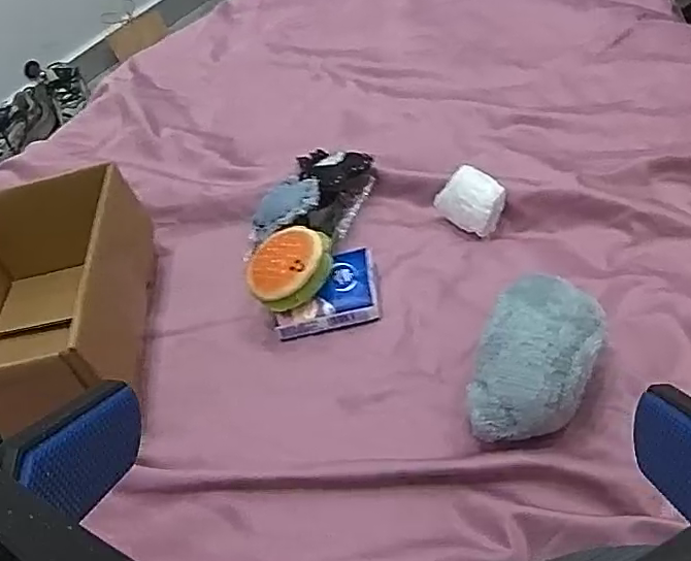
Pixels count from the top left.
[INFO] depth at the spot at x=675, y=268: 48.4 cm
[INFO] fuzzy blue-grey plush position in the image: x=536, y=356
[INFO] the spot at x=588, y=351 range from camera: 39.8 cm
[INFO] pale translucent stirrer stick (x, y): no pale translucent stirrer stick visible
